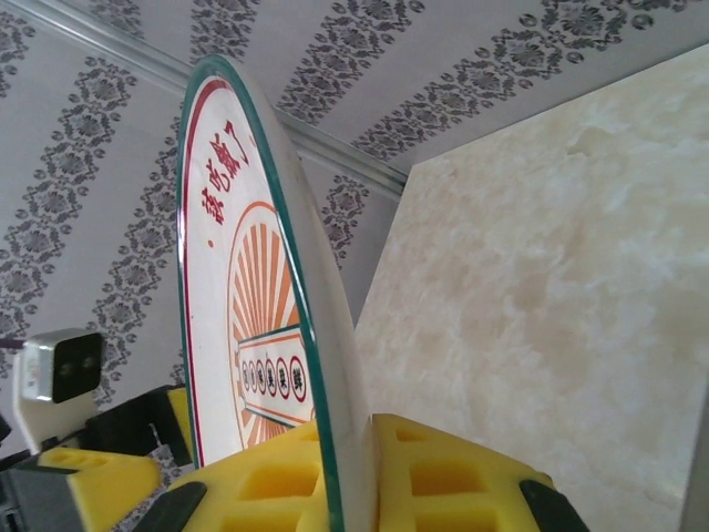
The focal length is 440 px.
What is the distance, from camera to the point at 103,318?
63.3cm

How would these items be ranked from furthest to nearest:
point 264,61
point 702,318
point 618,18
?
point 264,61 > point 618,18 > point 702,318

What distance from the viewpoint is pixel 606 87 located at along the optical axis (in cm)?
38.8

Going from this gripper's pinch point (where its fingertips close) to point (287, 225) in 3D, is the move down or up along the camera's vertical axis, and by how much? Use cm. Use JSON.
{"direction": "up", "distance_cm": 4.2}

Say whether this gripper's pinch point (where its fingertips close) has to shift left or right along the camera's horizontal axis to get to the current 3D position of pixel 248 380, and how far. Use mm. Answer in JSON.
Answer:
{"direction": "left", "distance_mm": 43}

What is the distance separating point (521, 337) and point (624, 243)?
0.110 metres

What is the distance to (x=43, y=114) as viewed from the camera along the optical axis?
601mm

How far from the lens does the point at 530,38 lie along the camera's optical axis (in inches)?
14.56

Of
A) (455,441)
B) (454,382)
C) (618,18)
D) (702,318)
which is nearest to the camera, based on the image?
(455,441)

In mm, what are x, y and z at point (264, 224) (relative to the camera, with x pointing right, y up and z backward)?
(-29, 15, -139)

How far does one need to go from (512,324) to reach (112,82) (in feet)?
2.088

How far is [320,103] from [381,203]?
0.223m

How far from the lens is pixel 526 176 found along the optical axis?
44.2 centimetres

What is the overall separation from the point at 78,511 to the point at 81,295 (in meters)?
0.493

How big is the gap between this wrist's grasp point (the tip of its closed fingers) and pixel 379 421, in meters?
0.011

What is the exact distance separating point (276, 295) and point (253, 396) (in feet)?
0.176

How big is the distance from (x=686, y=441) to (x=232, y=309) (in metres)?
0.250

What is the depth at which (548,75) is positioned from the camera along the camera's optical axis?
0.404 metres

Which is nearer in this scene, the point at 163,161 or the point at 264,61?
the point at 264,61

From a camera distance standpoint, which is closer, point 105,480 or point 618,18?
point 105,480

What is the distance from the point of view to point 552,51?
0.376 metres

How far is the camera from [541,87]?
423 mm

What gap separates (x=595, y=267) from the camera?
329 mm

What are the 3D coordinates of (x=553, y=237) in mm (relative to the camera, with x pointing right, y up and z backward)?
(174, 29, -380)

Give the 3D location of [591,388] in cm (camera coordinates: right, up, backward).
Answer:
(16.2, -8.1, -29.6)

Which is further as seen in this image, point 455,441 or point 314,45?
point 314,45

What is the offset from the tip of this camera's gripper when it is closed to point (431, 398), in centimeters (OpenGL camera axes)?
(7.9, -9.8, -36.0)
